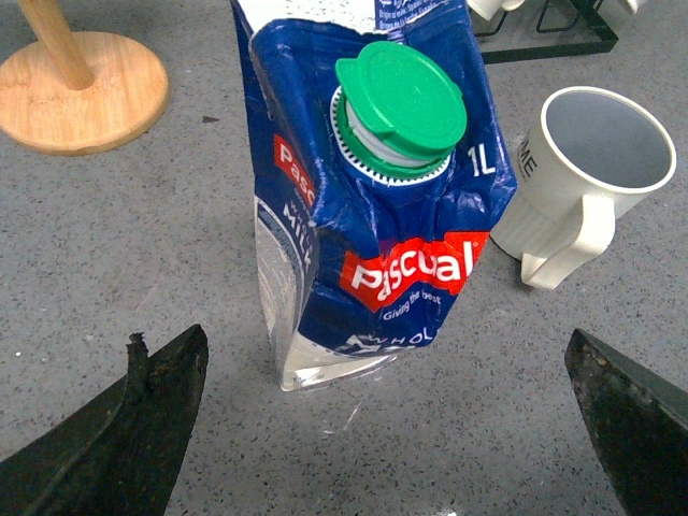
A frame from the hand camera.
If this image were shown on a transparent display and viewed from its back, is the wooden mug tree to the left or right of the white mug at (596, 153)?
=> right
After exchanging the two side halves of this picture, would the left half contain the white mug?
=> yes
Is there more horizontal room between the wooden mug tree and the right edge of the photo than between it and the left edge?
=> yes
